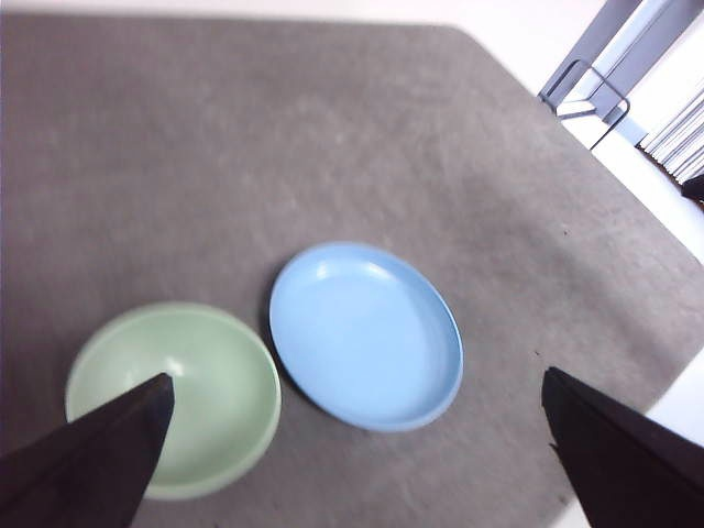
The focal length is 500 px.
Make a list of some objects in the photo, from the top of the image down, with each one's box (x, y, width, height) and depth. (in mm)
- blue plate: [270, 243, 193, 188], 491 mm
- green bowl: [65, 302, 215, 197], 391 mm

